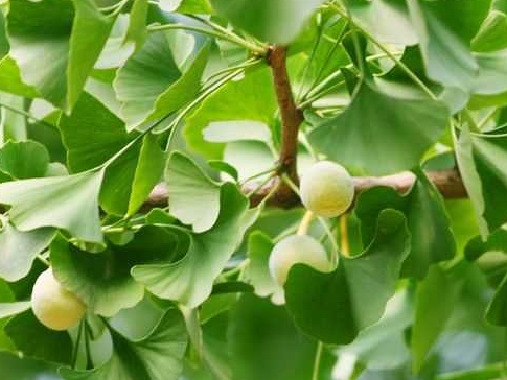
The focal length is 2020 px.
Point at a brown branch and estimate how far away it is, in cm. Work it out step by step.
Position in the image: (285, 114)
Opposite edges: (278, 45), (291, 195)
Size in the image = √((291 − 278)² + (195 − 45)²) = 151 px
Actual size ≈ 6.5 cm
Distance = focal length × actual size / size in the image = 2020 × 6.5 / 151 = 87.0 cm
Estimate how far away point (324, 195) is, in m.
0.858
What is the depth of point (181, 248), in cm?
85.8
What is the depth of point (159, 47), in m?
0.900
